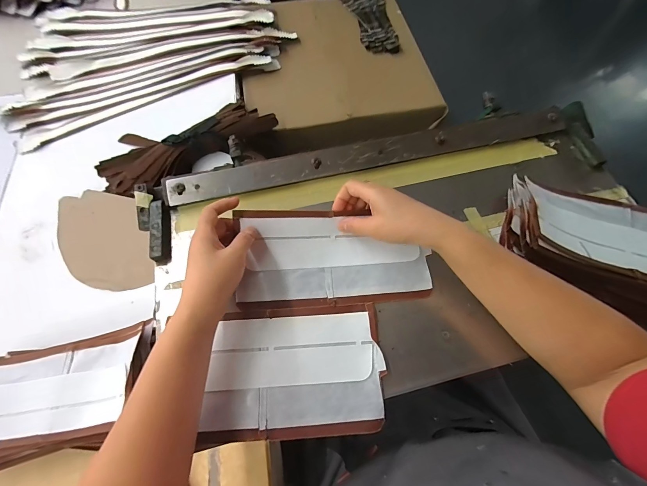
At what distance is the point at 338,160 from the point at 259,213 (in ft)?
0.451

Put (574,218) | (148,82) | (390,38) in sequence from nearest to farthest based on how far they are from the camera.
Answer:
(574,218) < (148,82) < (390,38)

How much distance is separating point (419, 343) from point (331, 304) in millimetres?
106

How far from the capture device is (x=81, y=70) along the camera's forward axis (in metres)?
0.691

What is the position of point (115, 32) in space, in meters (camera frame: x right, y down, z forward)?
(-0.535, -0.541, 0.774)

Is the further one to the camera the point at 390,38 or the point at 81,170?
the point at 390,38

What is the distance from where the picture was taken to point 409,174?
418mm

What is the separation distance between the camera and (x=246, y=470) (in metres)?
0.382

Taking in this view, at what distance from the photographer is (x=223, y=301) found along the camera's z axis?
0.292 m

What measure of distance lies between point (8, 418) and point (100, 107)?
601mm

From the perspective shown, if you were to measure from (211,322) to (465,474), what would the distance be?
234 millimetres

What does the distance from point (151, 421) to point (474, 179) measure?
455mm

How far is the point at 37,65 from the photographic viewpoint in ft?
2.292

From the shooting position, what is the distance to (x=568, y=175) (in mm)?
433

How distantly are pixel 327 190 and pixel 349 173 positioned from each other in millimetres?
38

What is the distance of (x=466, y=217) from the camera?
398mm

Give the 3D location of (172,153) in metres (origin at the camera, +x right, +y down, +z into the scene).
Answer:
(-0.271, -0.161, 0.541)

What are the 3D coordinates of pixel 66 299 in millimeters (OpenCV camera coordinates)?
(-408, 89, 478)

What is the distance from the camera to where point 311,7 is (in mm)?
814

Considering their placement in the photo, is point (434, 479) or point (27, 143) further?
point (27, 143)

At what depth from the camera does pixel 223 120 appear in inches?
22.36

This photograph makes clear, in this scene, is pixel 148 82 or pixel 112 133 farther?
pixel 148 82

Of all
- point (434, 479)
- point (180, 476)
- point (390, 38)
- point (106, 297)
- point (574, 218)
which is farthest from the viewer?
point (390, 38)
